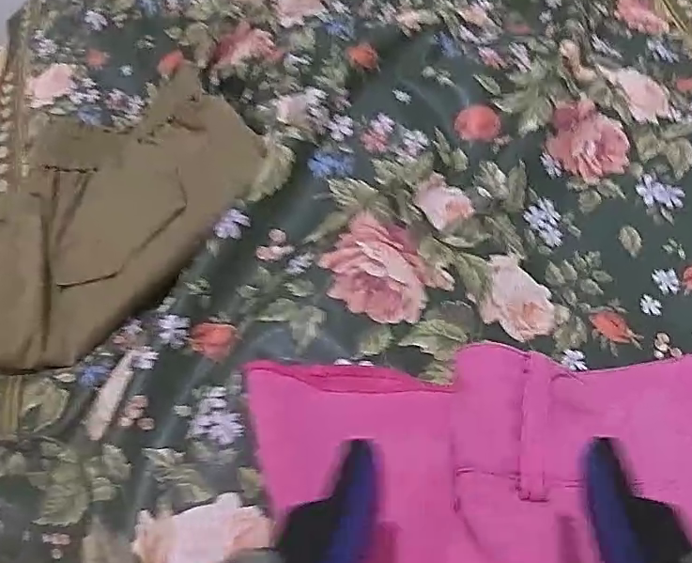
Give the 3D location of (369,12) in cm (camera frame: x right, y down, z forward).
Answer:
(1.2, -25.2, 50.3)

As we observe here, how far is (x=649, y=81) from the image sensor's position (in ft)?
1.18

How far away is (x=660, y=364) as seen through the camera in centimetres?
20.2

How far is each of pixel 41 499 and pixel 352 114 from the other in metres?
0.29

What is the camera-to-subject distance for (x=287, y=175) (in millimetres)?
310

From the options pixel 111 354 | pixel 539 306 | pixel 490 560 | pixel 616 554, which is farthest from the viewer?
pixel 111 354

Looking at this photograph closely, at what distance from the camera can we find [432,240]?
27.7 cm

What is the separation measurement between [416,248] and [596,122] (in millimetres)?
165

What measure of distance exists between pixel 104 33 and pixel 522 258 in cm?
48.5

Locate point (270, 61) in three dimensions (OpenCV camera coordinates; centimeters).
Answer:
(-6.3, -16.7, 42.0)

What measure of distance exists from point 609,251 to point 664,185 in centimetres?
6.4

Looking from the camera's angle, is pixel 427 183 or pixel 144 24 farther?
pixel 144 24

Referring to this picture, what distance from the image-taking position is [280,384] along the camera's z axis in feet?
0.66

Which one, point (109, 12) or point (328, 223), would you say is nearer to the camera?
point (328, 223)

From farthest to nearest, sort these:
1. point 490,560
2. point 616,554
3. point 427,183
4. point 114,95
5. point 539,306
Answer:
point 114,95
point 427,183
point 539,306
point 490,560
point 616,554

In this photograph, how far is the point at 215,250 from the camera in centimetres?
28.3

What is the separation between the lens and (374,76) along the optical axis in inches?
13.75

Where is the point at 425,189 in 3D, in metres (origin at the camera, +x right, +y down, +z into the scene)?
(0.041, -0.049, 0.302)

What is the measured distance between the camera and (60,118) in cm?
45.3

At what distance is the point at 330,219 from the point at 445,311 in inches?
3.18

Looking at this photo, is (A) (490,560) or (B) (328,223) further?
(B) (328,223)

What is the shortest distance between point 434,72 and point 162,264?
208 mm

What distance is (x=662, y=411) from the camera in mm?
186
